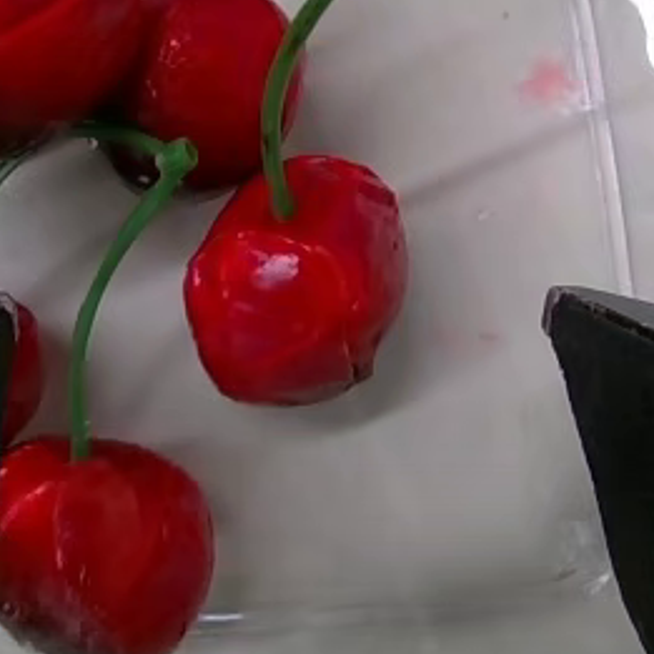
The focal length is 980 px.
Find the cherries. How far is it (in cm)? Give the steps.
Pixel: (294, 281)
Endpoints: (295, 156), (295, 404)
Apparent size = 404 - 156 = 248 px
Physical size: about 2.9 cm
Distance from the camera = focal length * physical size / apparent size = 980 * 2.9 / 248 = 11.5 cm
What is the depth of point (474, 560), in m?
0.13
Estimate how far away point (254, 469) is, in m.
0.14
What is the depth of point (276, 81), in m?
0.11
